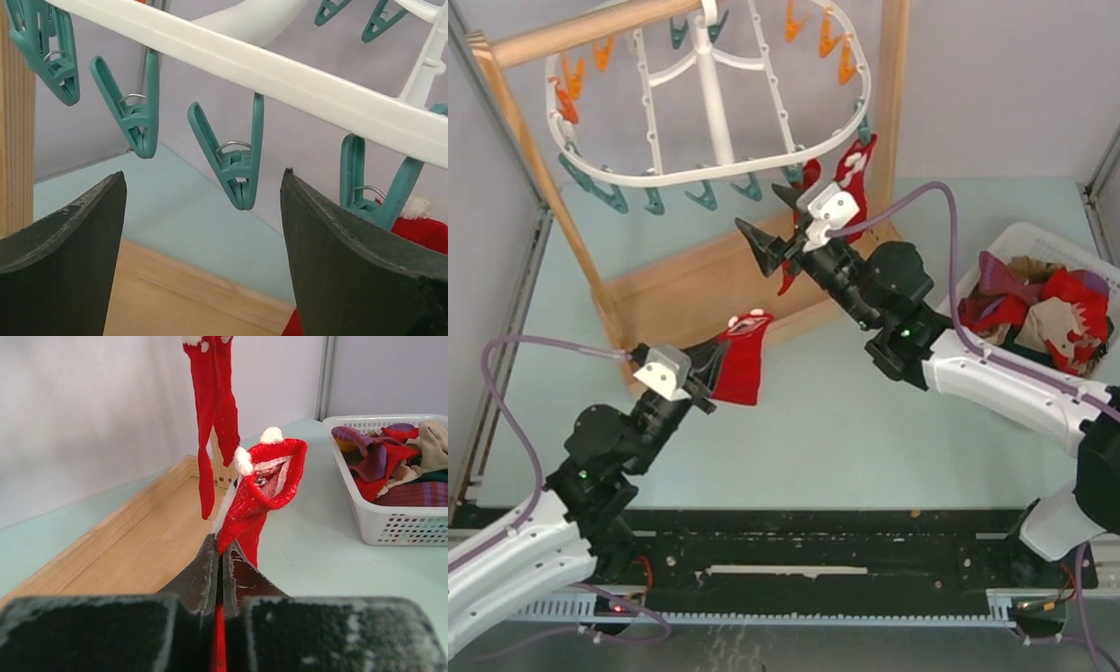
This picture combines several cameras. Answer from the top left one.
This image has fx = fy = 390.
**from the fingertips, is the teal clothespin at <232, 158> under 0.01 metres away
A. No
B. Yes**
A

